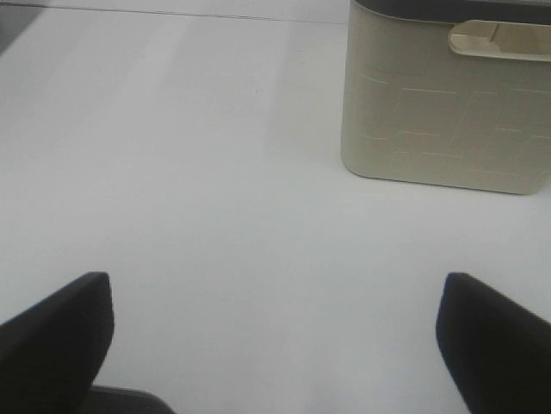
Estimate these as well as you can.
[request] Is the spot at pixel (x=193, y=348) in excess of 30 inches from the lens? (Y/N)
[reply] N
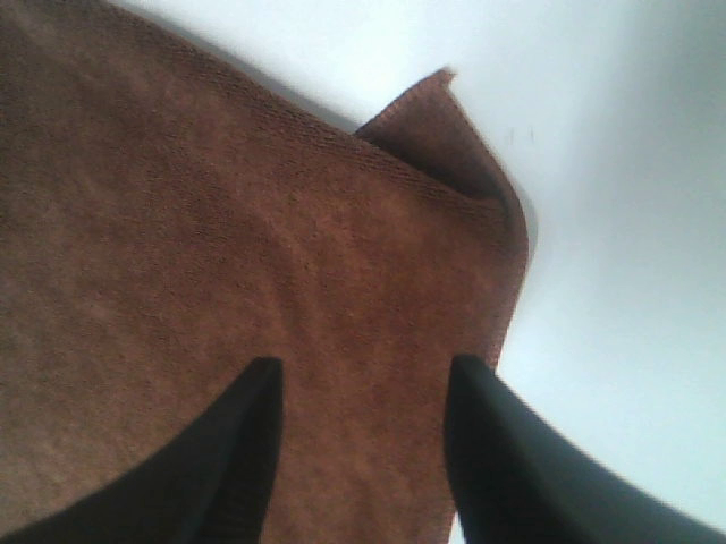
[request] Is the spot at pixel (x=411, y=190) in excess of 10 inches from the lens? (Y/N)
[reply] N
